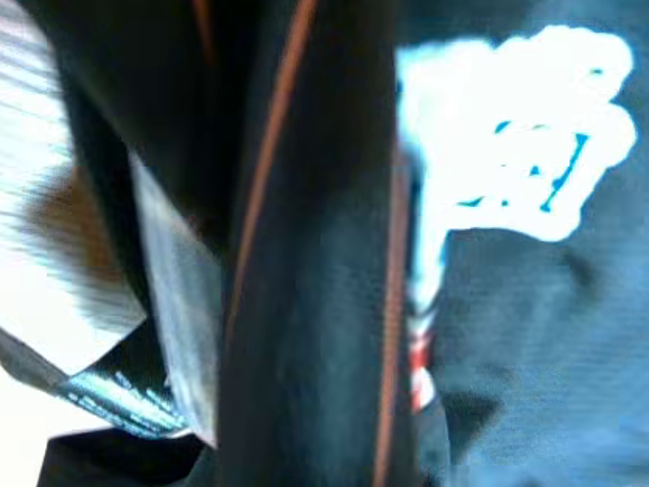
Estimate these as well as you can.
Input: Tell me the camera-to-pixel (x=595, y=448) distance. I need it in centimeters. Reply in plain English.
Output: Estimated at 18.6cm.
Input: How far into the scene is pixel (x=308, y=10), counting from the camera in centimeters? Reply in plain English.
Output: 7.1cm, roughly.
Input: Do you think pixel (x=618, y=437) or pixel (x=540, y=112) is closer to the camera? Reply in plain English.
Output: That's pixel (x=540, y=112).
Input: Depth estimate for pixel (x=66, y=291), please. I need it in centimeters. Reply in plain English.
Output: The depth is 10.6cm.
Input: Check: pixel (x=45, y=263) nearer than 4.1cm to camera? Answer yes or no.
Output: No.
